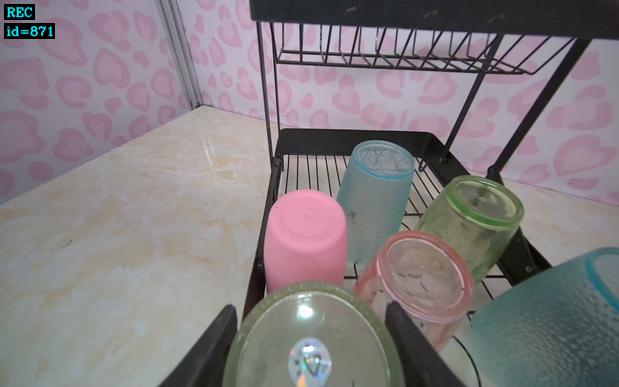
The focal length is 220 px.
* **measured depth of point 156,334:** 21.9 cm
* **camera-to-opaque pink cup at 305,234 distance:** 15.1 cm
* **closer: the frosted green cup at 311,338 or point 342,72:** the frosted green cup at 311,338
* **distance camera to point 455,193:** 20.9 cm
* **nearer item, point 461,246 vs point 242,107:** point 461,246
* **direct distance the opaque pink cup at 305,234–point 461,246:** 15.7 cm
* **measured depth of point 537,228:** 33.4 cm
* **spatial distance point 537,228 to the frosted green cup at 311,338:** 44.2 cm
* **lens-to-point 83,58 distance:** 43.7 cm
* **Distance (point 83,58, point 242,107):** 32.8 cm
